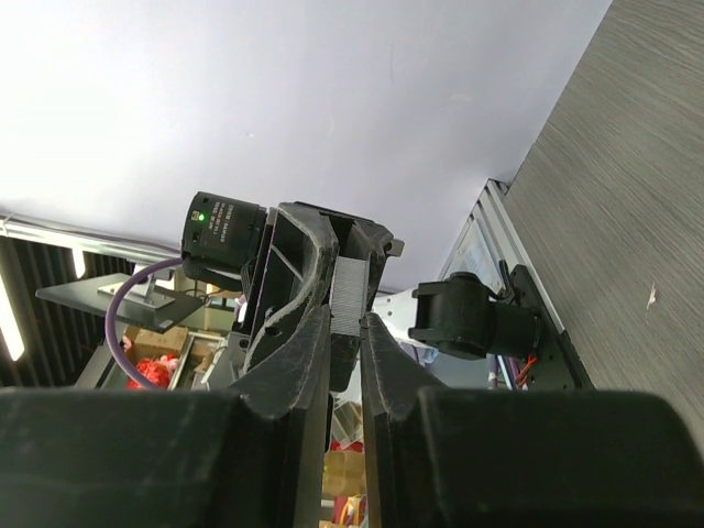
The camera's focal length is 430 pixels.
distance from camera to the strip at (350, 288)? Tell me briefly. The strip at (350, 288) sits about 15.3 cm away.
Roughly how much farther back than the spot at pixel (175, 441) is the spot at pixel (681, 91)? Tell me briefly. About 34.9 cm.
how far is the spot at pixel (424, 472) from the strip at (350, 288) in real life
Tell me briefly. About 11.5 cm.
What's the camera's distance to the spot at pixel (483, 439)? Tell me briefly. 3.1 cm or so.
How far does the camera sit from the spot at pixel (232, 286)? Tell me briefly. Approximately 31.5 cm.
